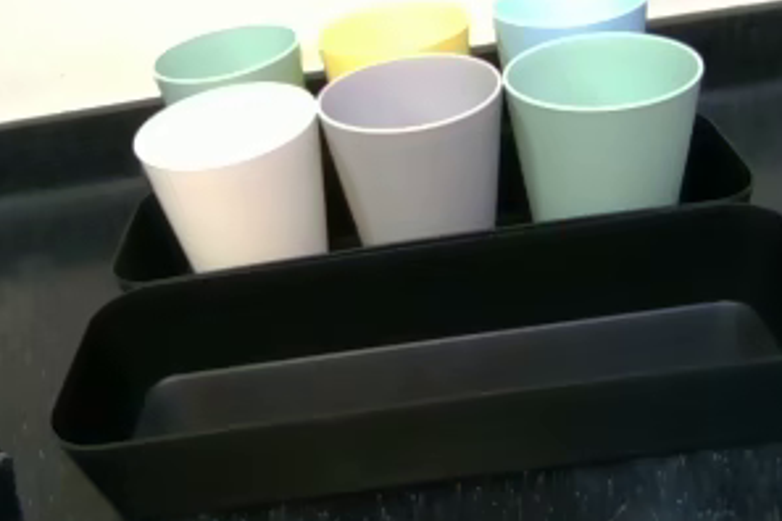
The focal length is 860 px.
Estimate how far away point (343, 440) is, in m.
0.261
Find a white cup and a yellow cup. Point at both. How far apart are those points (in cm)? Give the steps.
White cup: pixel (214, 122), depth ~ 36.3 cm
Yellow cup: pixel (393, 30), depth ~ 41.7 cm
Gap across the image ~ 9.4 cm
Depth gap = 41.7 - 36.3 = 5.4 cm
Straight-line distance = sqrt(gap across the image**2 + depth gap**2) = sqrt(9.4**2 + 5.4**2) = 10.8 cm
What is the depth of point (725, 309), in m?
0.327
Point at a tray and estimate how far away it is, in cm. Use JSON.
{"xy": [627, 332], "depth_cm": 32.7}
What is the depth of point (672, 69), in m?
0.333
